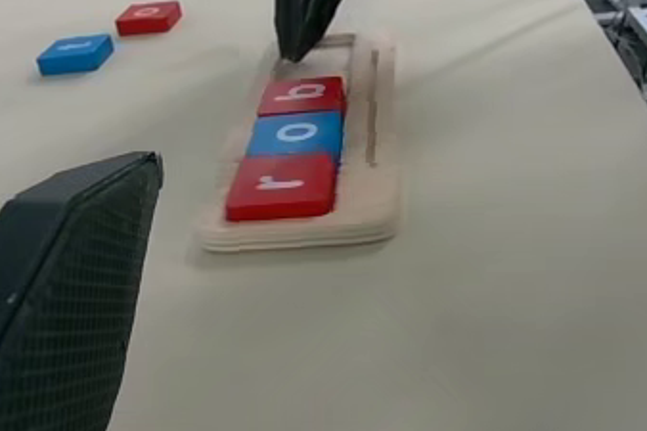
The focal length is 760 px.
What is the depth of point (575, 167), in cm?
25.4
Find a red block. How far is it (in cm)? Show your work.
Position in the image: (150, 20)
Endpoints: (115, 22), (180, 14)
Size in the image = sqrt((180 - 115)^2 + (22 - 14)^2) = 65 px
Real size: about 3.7 cm
Depth = focal length * real size / size in the image = 760 * 3.7 / 65 = 43.3 cm
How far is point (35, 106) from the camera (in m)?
0.359
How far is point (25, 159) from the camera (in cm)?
31.0
